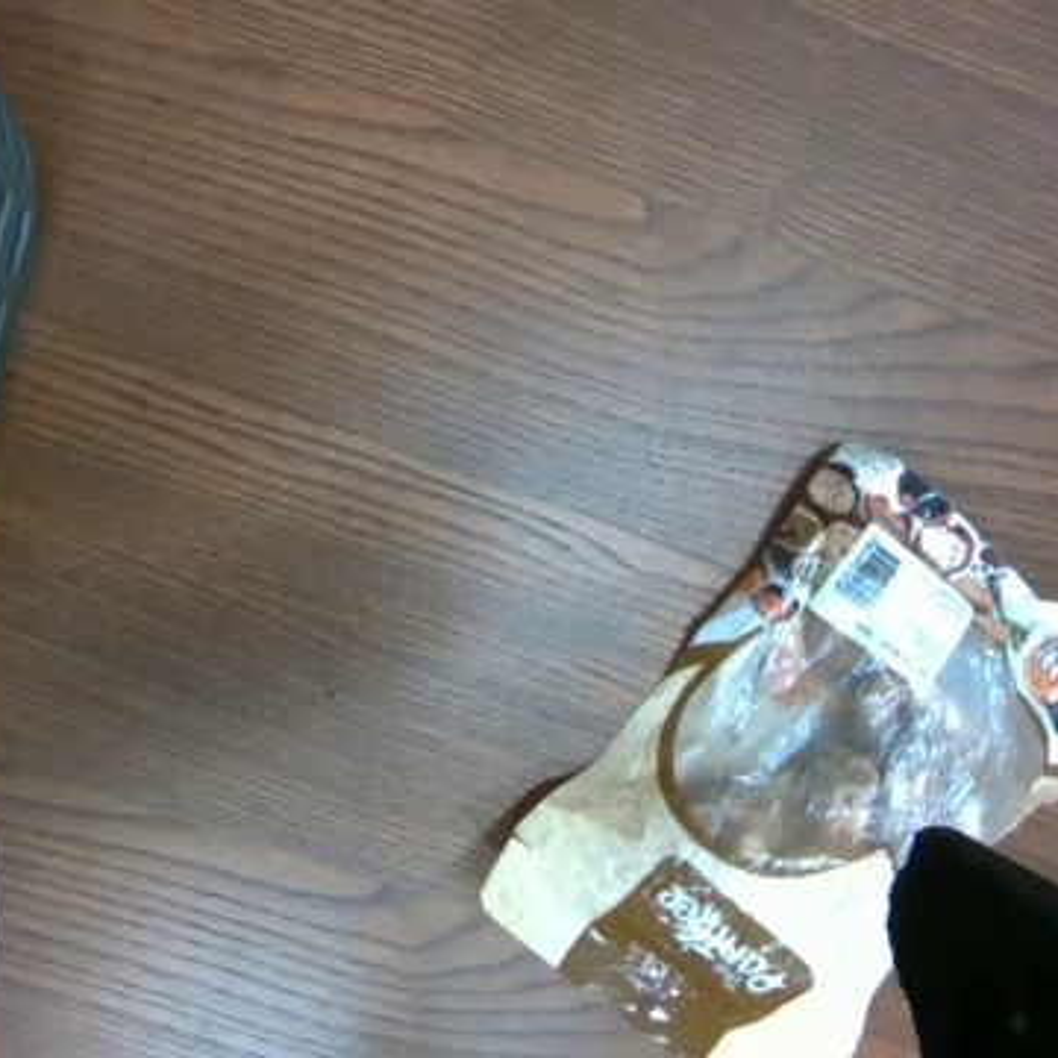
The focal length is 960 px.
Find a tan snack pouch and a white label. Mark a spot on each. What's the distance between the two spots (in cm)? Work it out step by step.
Tan snack pouch: at (889, 700), depth: about 34.4 cm
White label: at (889, 601), depth: about 34.7 cm
Difference in the image plane: about 3.6 cm
Depth difference = 34.7 - 34.4 = 0.3 cm
Straight-line distance = sqrt(difference in the image plane^2 + depth difference^2) = sqrt(3.6^2 + 0.3^2) = 3.6 cm
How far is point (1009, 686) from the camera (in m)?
0.346
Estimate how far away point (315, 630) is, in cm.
37.2
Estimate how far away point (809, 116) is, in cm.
36.8
